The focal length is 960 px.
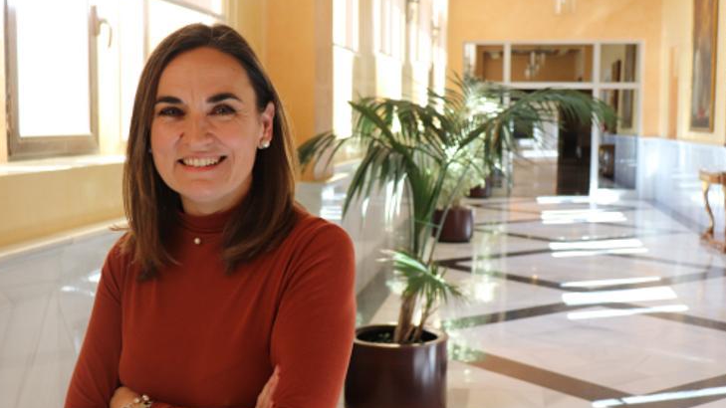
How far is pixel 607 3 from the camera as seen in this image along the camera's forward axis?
16655 mm

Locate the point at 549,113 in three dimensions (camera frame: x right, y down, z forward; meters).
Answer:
(0.84, -0.41, 4.32)

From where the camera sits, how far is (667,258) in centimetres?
946

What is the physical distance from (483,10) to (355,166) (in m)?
10.3

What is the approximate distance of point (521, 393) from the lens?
15.7ft

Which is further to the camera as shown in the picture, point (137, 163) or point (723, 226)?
point (723, 226)

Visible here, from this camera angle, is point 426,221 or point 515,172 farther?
point 515,172

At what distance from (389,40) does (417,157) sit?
5.57 m

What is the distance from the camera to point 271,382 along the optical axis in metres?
1.47

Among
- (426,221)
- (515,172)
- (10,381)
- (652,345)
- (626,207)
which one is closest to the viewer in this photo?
(10,381)

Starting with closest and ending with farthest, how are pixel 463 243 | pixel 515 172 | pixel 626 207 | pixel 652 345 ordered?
pixel 652 345 → pixel 463 243 → pixel 626 207 → pixel 515 172

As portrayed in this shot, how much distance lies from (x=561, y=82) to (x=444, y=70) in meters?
2.23

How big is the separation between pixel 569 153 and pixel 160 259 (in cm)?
1672

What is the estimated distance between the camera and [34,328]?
2.55m

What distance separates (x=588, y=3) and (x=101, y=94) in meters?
14.4

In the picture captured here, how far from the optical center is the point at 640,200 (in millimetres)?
16170

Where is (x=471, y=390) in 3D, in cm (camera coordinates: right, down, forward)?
(55, 94, 481)

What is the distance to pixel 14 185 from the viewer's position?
8.45 feet

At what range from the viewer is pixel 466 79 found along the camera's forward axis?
19.3 feet

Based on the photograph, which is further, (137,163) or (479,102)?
(479,102)

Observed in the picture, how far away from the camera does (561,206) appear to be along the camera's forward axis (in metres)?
15.2

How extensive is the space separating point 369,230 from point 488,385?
10.1ft

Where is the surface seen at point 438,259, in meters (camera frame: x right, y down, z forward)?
(0.75, 0.55, 9.47)
